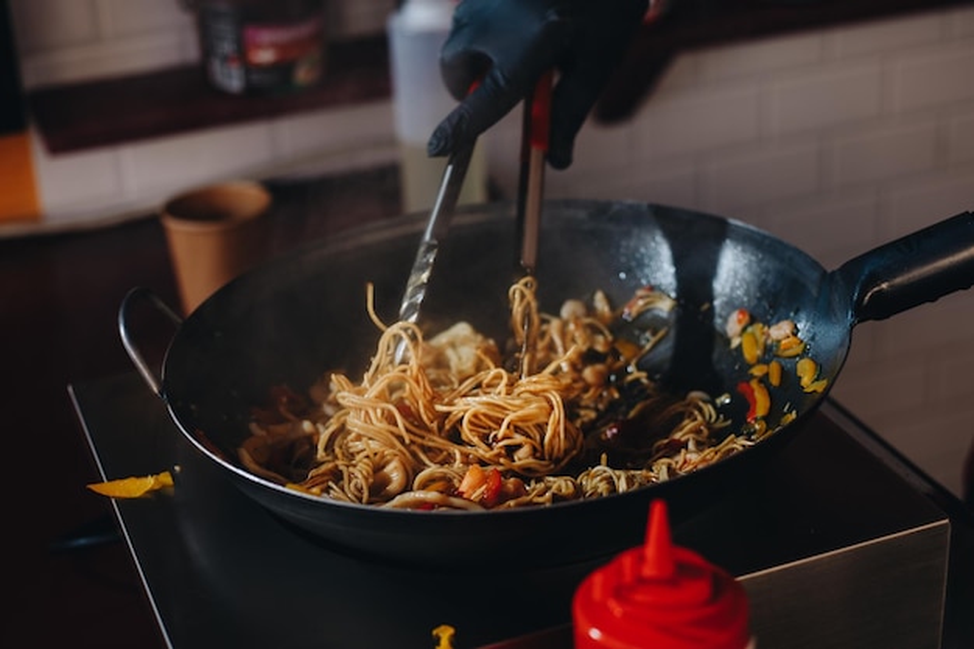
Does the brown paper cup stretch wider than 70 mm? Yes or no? yes
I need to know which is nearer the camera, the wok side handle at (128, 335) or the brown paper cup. the wok side handle
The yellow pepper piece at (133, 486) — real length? 40 mm
